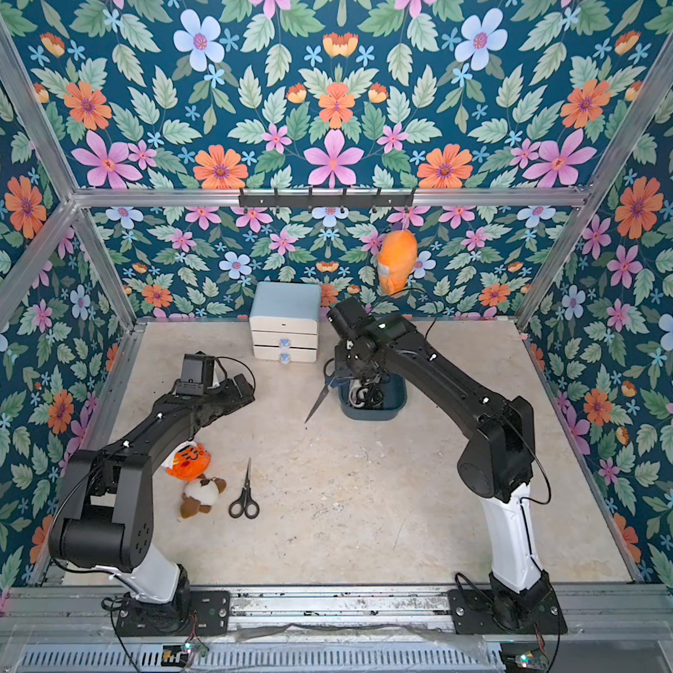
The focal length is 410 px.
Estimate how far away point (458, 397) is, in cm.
56.7
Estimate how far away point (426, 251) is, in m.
1.096
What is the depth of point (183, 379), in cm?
74.2
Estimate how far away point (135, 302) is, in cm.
122.6
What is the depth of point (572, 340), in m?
1.046
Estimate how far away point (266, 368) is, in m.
1.126
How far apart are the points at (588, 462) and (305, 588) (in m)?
0.737
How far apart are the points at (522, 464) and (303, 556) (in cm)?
46.8
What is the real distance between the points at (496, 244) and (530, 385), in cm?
38.4
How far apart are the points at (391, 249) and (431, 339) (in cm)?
33.1
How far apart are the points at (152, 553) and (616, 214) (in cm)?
111.8
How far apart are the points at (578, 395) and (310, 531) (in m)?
0.741
